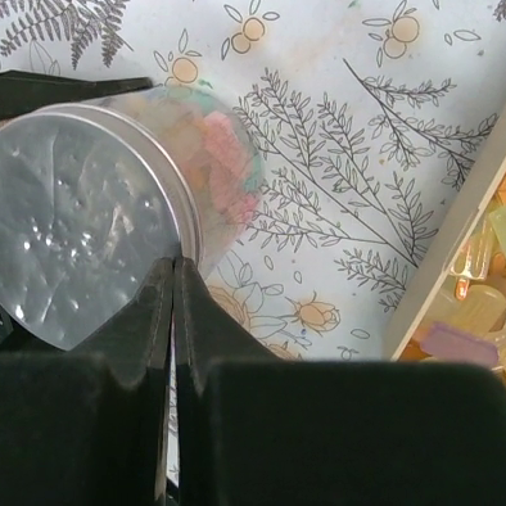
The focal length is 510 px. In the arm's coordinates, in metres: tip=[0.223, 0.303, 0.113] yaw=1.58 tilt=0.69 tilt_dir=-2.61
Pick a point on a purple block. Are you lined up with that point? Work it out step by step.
Purple block: at (444, 342)
Going straight down, the gripper lands at: (222, 224)
Error right in the image ≈ 0.086 m
Error up in the image ≈ -0.051 m
Image right, in the arm's axes = (cos(yaw), sin(yaw)) = (cos(1.58), sin(1.58)) = (-0.009, 1.000)
Image up, in the arm's axes = (-sin(yaw), cos(yaw)) = (-1.000, -0.009)
Move = error right × image right + error up × image up = 0.086 × (-0.009, 1.000) + (-0.051) × (-1.000, -0.009) = (0.050, 0.086) m
Goal = tip + move = (0.223, 0.303) + (0.050, 0.086) = (0.273, 0.389) m
Distance to move = √(0.050² + 0.086²) = 0.099 m
Lined up (within 0.02 m)? 0.099 ≥ 0.02, so no
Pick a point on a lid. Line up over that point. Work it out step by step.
Lid: at (73, 199)
Going straight down, the gripper lands at: (222, 224)
Error right in the image ≈ -0.036 m
Error up in the image ≈ 0.017 m
Image right, in the arm's axes = (cos(yaw), sin(yaw)) = (cos(1.58), sin(1.58)) = (-0.009, 1.000)
Image up, in the arm's axes = (-sin(yaw), cos(yaw)) = (-1.000, -0.009)
Move = error right × image right + error up × image up = -0.036 × (-0.009, 1.000) + 0.017 × (-1.000, -0.009) = (-0.017, -0.036) m
Goal = tip + move = (0.223, 0.303) + (-0.017, -0.036) = (0.206, 0.267) m
Distance to move = √((-0.017)² + (-0.036)²) = 0.040 m
Lined up before moving (within 0.02 m)? 0.040 ≥ 0.02, so no
